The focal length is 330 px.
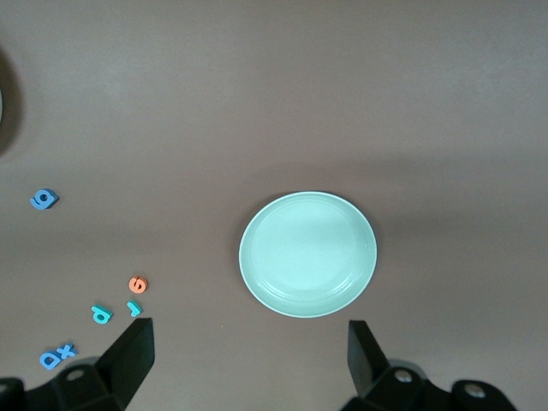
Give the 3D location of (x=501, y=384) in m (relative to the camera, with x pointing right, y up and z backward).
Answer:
(0.390, -0.309, -0.569)

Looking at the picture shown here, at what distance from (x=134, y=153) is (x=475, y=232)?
0.513m

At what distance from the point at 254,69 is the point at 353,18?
0.459 feet

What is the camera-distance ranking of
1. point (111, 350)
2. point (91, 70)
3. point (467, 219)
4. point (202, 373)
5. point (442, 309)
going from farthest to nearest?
point (202, 373)
point (442, 309)
point (467, 219)
point (91, 70)
point (111, 350)

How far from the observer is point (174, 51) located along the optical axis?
16.83 inches

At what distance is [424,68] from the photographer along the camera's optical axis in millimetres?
432

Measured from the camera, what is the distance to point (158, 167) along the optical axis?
18.42 inches

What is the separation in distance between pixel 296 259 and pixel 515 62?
39.7 centimetres

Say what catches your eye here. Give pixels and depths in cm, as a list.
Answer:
- green plate (306,254): 49.9 cm

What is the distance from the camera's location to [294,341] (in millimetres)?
547

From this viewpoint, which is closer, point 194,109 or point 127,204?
point 194,109

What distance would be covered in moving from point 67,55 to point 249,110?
24.8cm

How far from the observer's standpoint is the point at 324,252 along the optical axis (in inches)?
19.59

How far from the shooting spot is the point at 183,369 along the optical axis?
22.17 inches

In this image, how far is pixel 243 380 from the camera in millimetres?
569

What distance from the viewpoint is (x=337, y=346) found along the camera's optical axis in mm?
549

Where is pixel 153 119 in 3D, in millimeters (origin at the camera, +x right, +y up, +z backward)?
(-167, 119, -450)

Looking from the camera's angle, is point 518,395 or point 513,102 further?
point 518,395
